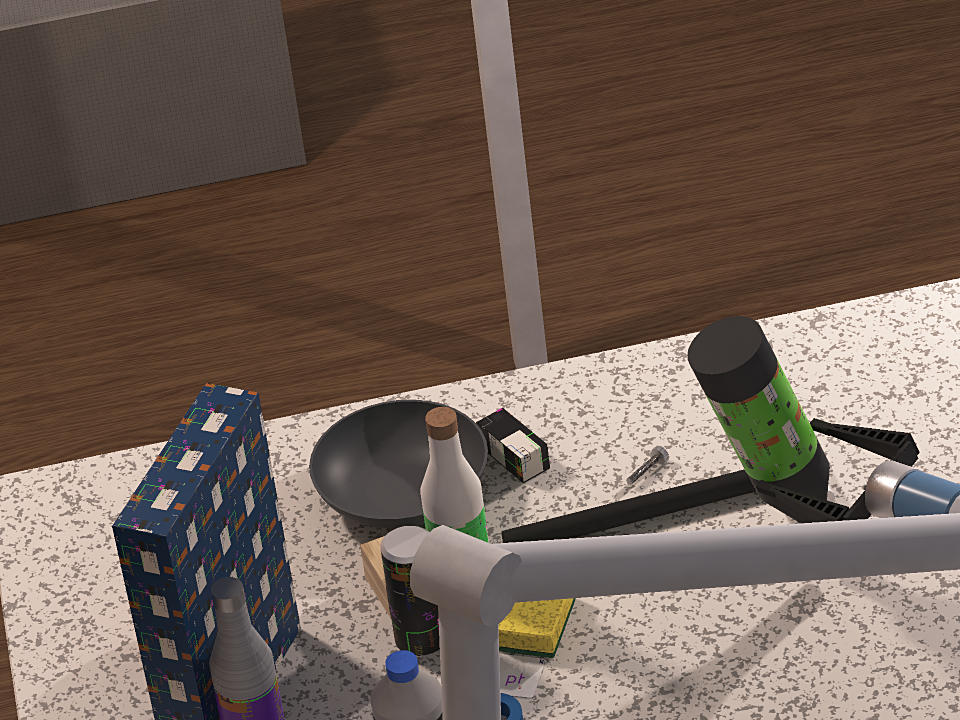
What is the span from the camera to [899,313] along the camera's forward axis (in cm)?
388.8

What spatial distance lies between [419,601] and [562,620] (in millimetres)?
150

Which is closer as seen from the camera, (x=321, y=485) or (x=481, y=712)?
(x=481, y=712)

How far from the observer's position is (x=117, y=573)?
145.35 inches

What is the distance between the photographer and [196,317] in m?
5.470

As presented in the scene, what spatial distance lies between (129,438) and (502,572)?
2.337m

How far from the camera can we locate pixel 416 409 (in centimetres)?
378.5

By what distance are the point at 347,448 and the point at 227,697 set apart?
46.8 centimetres

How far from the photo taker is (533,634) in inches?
138.68

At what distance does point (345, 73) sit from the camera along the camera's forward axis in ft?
19.436

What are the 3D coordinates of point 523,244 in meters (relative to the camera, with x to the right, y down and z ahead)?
(0.062, -0.164, 5.124)

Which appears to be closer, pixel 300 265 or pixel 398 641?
pixel 398 641

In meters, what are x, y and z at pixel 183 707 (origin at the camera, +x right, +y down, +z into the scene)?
(-0.281, 0.329, 3.411)

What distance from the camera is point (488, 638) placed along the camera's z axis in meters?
3.032

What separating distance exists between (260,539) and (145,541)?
0.700 feet

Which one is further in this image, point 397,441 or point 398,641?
point 397,441

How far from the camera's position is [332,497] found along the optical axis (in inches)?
146.37
